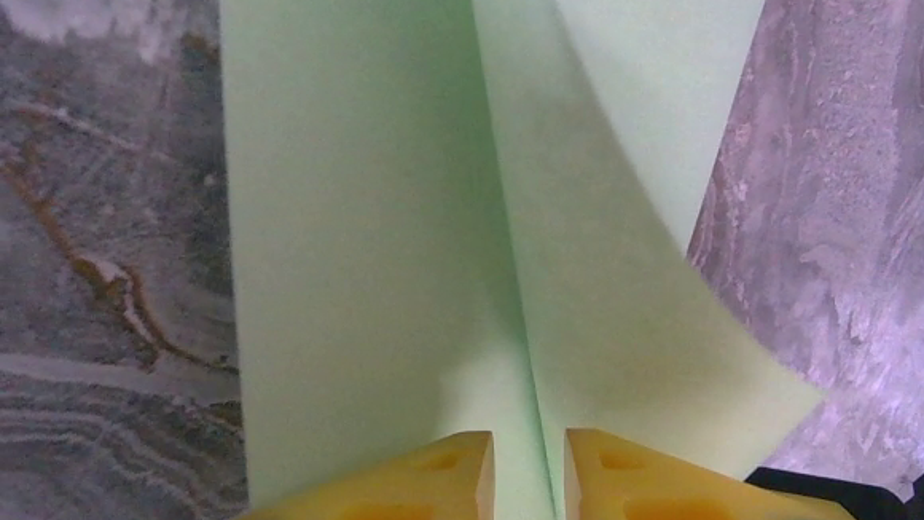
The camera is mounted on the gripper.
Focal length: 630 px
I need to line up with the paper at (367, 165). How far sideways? 20 mm to the left
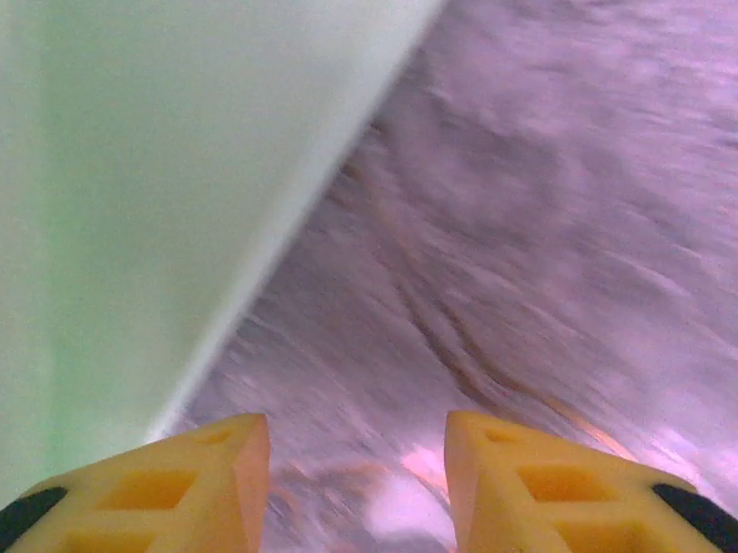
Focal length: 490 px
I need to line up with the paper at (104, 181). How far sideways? 58 mm to the left
